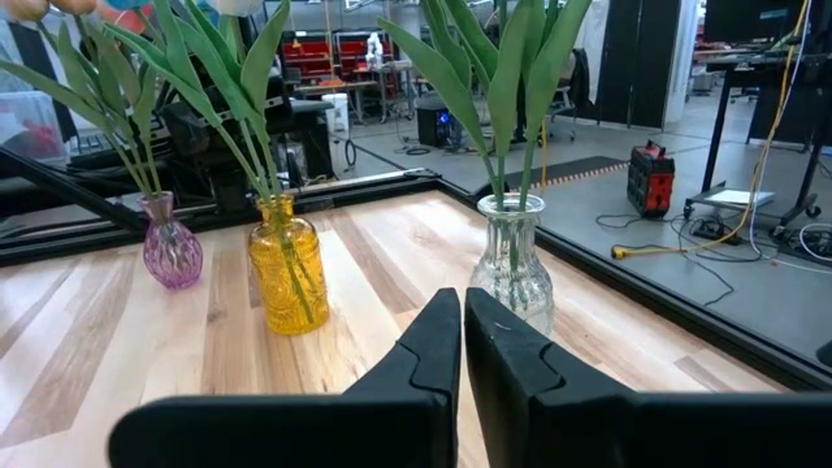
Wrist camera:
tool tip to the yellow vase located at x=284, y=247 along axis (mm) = 248
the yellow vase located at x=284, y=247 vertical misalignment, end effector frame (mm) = down 84
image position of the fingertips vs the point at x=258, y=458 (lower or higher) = higher
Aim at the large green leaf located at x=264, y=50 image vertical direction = up
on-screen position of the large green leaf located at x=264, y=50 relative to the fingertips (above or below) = above
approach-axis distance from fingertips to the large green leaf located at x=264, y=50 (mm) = 212
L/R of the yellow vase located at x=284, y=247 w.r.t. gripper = left
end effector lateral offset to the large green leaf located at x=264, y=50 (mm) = left 117
